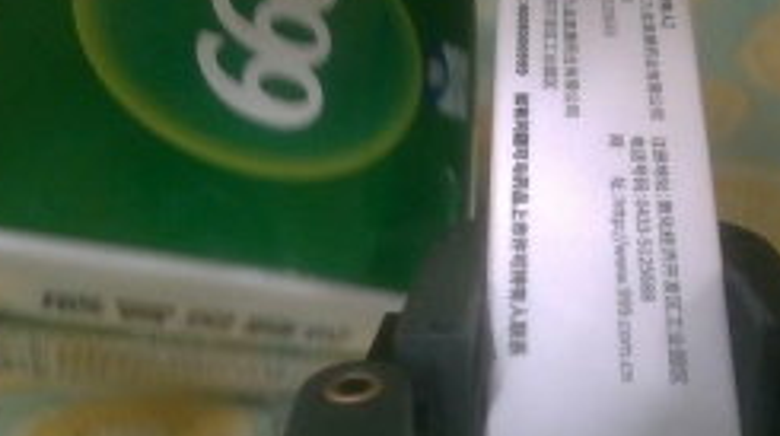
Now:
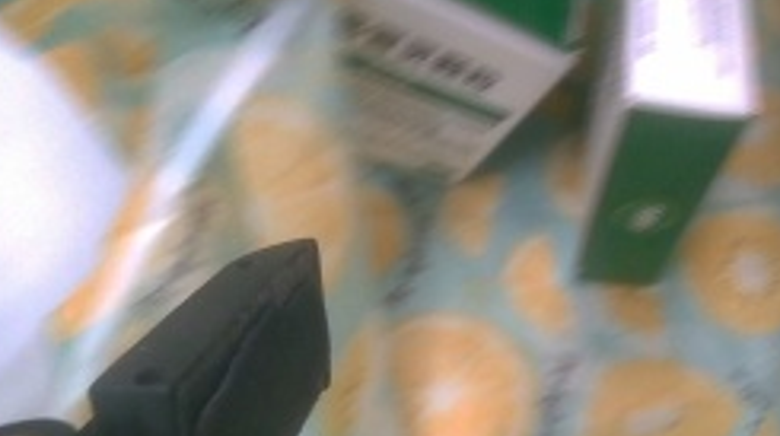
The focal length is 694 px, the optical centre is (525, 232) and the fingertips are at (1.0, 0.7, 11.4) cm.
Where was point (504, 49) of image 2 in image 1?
[339, 304]
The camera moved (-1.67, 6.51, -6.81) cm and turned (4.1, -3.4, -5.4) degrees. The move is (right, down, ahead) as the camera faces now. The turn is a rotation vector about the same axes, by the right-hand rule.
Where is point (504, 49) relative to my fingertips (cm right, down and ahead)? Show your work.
Match in image 1: (339, 304)
Lens distortion: small
Without the rotation = (339, 304) rotated by (-4.1, 3.4, 5.4) degrees = (373, 337)
Parallax in y = 337 - 49 = 288 px
Pixels from centre = 337 - 232 = 105 px
Depth = (focal length * move down - pixels from centre * move ahead) / parallax = (694 * 6.51 - 105 * (-6.81)) / 288 = (4517.94 - (-715.05)) / 288 = 5232.99 / 288 = 18.2 cm
Right of the camera = (x - centre x) * depth / focal length = (504 - 525) * 18.2 / 694 = -0.6 cm
Down from the camera = (y - centre y) * depth / focal length = (49 - 232) * 18.2 / 694 = -4.8 cm
From the fingertips = (right, down, depth) - fingertips = (-0.6, -4.8, 18.2) - (1.0, 0.7, 11.4) = (-1.6, -5.5, 6.8) cm
Is that point where the fingertips would close? no
